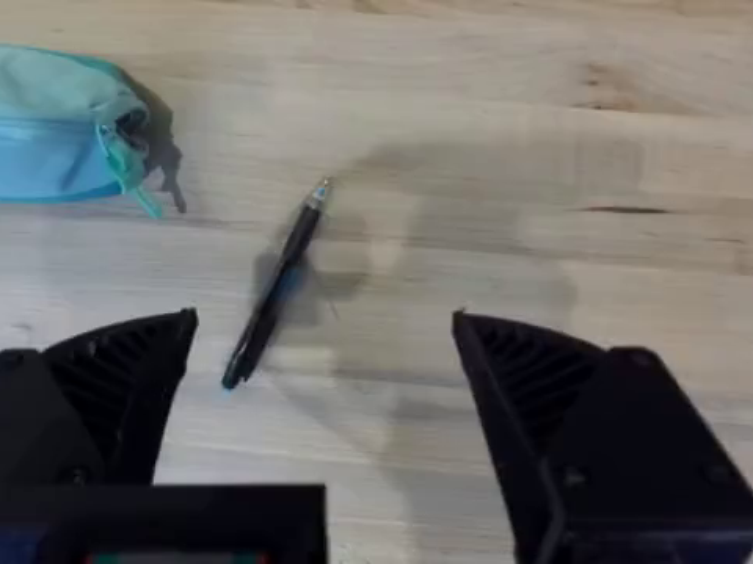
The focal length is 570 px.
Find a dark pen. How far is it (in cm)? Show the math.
Location: (261, 323)
Edges: (231, 389), (329, 179)
Apparent size = √((329 - 231)² + (389 - 179)²) = 232 px
Real size ≈ 14.8 cm
Depth = focal length · real size / apparent size = 570 · 14.8 / 232 = 36.4 cm
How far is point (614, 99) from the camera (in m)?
0.343
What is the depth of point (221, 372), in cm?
37.6
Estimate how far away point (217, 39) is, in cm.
34.9
